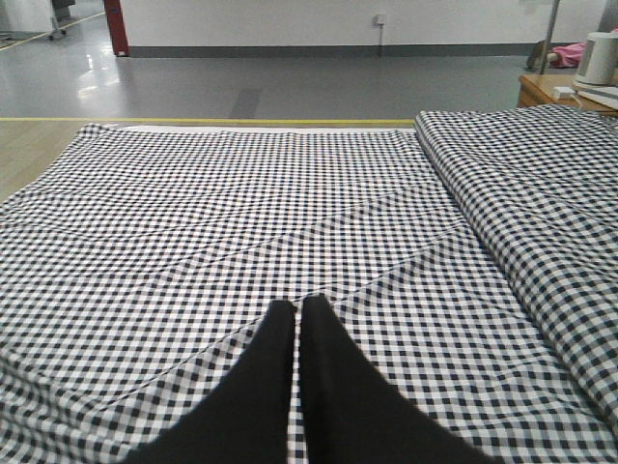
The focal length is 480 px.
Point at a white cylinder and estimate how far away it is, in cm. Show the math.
Pixel: (597, 67)
Edges: (592, 84), (605, 33)
Apparent span = √((605 − 592)² + (84 − 33)²) = 53 px
Physical span ≈ 18.6 cm
Depth = focal length × physical span / apparent span = 480 × 18.6 / 53 = 168.5 cm
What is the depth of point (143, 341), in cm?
71.4
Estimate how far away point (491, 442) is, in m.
0.562
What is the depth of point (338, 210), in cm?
105.1
